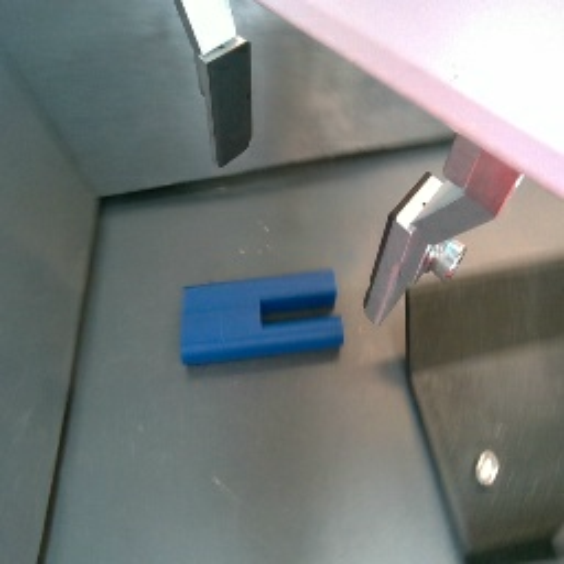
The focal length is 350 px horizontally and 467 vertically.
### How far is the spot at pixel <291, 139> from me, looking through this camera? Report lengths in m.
~0.281 m.

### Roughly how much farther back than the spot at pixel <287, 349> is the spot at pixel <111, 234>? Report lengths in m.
~0.057 m.

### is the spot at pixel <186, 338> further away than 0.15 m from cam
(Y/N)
Y.

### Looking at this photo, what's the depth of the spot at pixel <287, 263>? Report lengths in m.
~0.251 m.

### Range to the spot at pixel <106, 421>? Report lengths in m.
~0.204 m.

